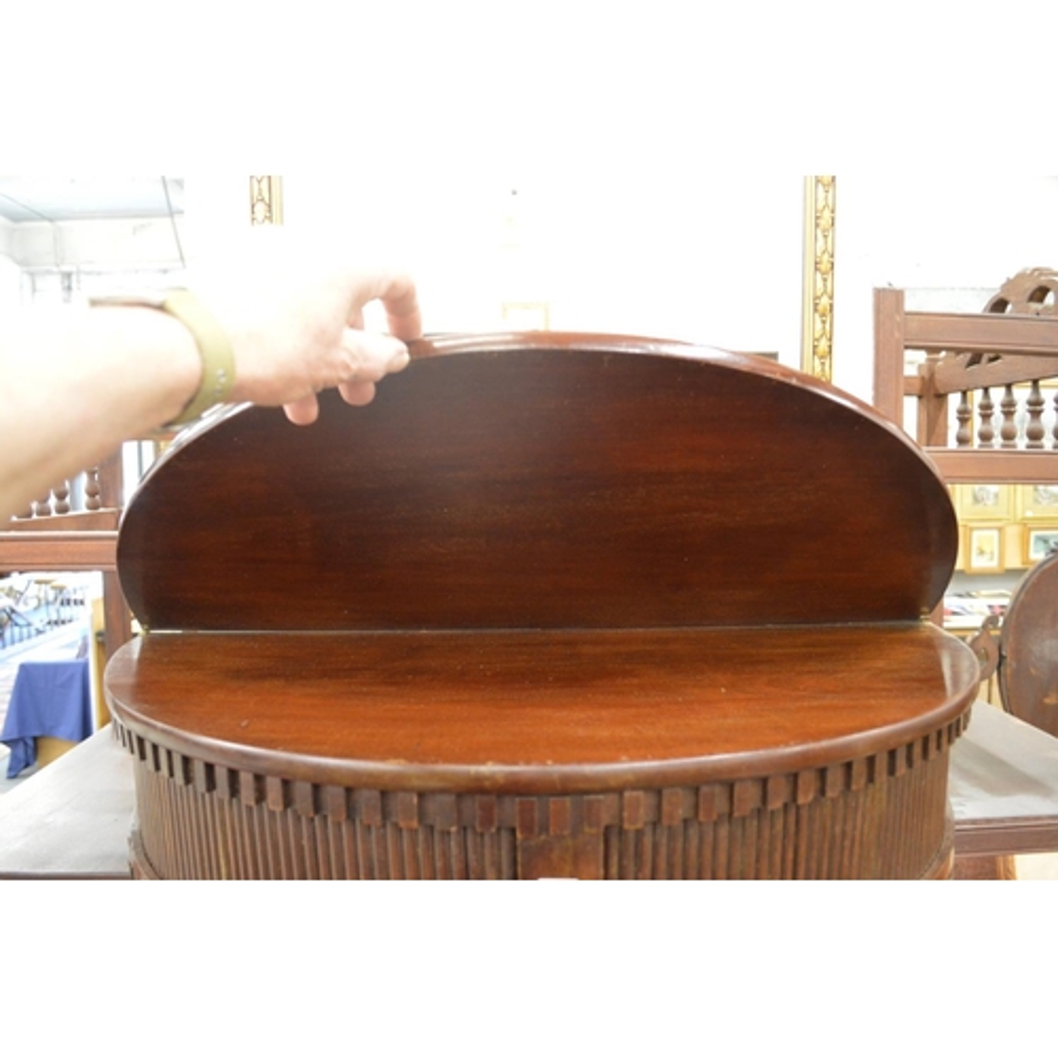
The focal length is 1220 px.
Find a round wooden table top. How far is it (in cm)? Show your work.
Position in the image: (544, 701)
Edges: (113, 707), (976, 688)
Size in pixels = √((976 − 113)² + (707 − 688)²) = 863 px
Actual size ≈ 61.1 cm
Depth = focal length × actual size ÷ size in pixels = 1220 × 61.1 ÷ 863 = 86.4 cm
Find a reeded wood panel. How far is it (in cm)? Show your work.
Position in the image: (551, 830)
Edges: (138, 830), (944, 824)
Size in pixels = √((944 − 138)² + (830 − 824)²) = 806 px
Actual size ≈ 51.7 cm
Depth = focal length × actual size ÷ size in pixels = 1220 × 51.7 ÷ 806 = 78.3 cm
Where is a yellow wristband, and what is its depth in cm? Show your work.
Position in the image: (204, 341)
Edges: (153, 293), (225, 403)
Size in pixels = √((225 − 153)² + (403 − 293)²) = 131 px
Actual size ≈ 7.6 cm
Depth = focal length × actual size ÷ size in pixels = 1220 × 7.6 ÷ 131 = 70.8 cm
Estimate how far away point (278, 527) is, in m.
0.985
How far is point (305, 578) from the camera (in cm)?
102.5
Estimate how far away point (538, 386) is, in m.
0.872
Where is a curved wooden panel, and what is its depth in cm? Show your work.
Position in the image: (544, 500)
Edges: (125, 519), (938, 487)
Size in pixels = √((938 − 125)² + (519 − 487)²) = 814 px
Actual size ≈ 64.7 cm
Depth = focal length × actual size ÷ size in pixels = 1220 × 64.7 ÷ 814 = 97.0 cm
